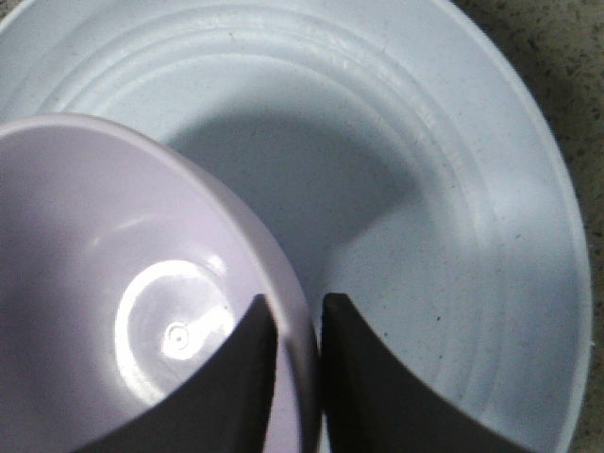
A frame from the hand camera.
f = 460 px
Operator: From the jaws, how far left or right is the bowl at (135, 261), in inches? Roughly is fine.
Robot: 2 inches left
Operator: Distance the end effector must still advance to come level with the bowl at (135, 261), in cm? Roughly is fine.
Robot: Around 4 centimetres
